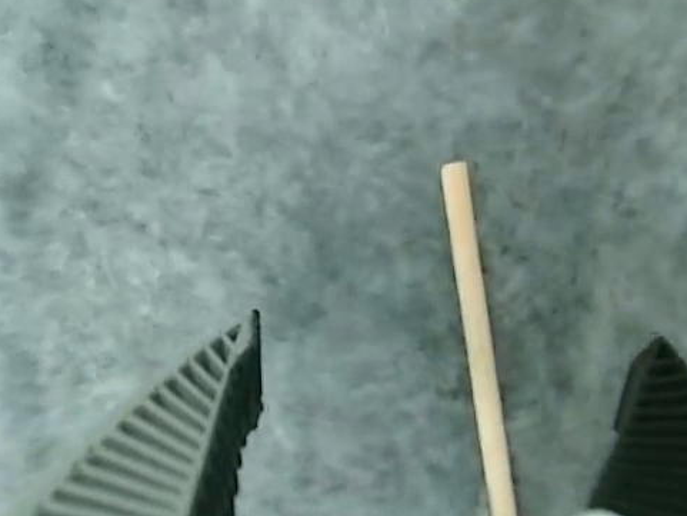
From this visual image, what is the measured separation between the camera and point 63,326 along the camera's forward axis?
0.479 ft

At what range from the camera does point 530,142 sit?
140 mm

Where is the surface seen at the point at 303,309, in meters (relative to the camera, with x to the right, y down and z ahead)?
(-0.009, 0.012, 0.146)

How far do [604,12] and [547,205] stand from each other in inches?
1.63

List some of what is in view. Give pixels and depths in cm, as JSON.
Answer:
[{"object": "wooden chopstick", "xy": [476, 329], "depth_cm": 14.5}]

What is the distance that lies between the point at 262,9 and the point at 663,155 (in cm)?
9.1

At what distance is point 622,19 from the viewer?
0.445 feet

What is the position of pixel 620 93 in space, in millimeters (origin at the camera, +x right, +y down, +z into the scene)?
(59, -35, 138)

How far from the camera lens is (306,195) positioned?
143mm

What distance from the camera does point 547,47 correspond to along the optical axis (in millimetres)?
137

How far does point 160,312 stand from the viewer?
0.478ft

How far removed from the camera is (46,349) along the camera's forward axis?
5.79 inches

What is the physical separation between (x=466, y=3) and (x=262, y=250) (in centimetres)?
6.9

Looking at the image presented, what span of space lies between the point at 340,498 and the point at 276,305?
0.05 m

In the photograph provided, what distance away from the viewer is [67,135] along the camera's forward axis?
0.14 m
